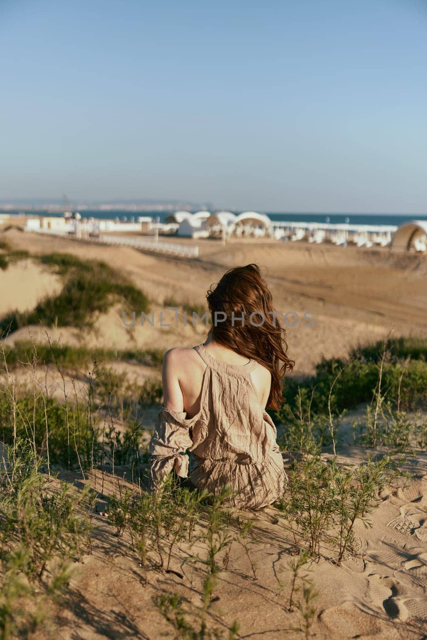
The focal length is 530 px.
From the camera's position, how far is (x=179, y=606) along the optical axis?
2.04 metres

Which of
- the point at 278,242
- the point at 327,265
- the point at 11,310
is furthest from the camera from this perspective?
the point at 278,242

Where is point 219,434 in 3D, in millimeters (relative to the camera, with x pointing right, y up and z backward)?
(31, -602, -2791)

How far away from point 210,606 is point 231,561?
0.36m

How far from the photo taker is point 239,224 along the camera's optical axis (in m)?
40.9

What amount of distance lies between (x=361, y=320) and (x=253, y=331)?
12.1 m

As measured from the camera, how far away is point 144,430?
3860 mm

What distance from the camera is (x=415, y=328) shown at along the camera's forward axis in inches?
519

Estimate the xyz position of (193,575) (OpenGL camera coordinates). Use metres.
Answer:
(-0.09, -1.10, -2.28)

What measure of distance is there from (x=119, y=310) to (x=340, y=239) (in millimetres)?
24482

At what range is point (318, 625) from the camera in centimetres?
201

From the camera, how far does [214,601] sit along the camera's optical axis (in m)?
2.11

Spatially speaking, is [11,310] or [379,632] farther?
[11,310]

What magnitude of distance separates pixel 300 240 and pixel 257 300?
1332 inches

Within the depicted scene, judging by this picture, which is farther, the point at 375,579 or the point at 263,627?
the point at 375,579

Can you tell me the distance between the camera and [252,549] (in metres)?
2.53

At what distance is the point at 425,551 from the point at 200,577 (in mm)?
1161

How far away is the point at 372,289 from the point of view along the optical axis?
19.5 metres

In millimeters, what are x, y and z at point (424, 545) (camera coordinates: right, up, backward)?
(1070, -1141, -2681)

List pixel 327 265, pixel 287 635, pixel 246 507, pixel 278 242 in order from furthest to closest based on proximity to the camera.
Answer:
pixel 278 242
pixel 327 265
pixel 246 507
pixel 287 635

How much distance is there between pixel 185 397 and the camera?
2.76 meters

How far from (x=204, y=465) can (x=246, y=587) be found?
75 centimetres
